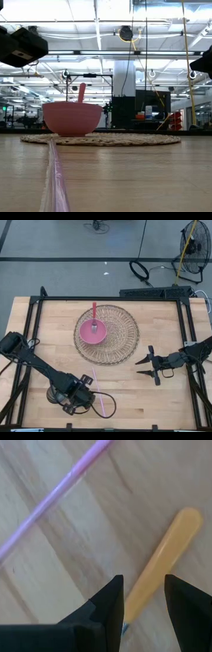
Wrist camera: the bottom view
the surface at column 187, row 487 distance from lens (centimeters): 13.7
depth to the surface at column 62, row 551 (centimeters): 15.0
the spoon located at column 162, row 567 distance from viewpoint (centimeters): 13.8
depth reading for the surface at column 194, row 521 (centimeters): 13.4
